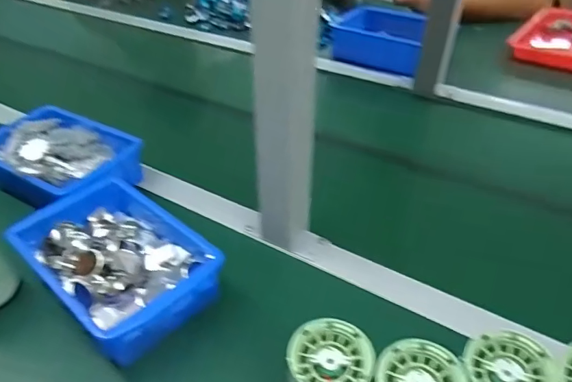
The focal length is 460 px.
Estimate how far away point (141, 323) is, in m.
0.454
